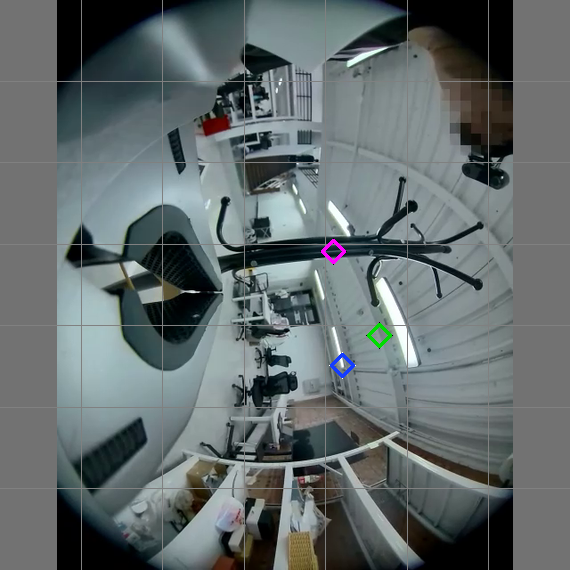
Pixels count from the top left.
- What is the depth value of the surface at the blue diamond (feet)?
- 10.8 feet
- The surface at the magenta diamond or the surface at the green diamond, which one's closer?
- the surface at the magenta diamond
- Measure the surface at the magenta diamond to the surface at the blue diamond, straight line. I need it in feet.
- 13.2 feet
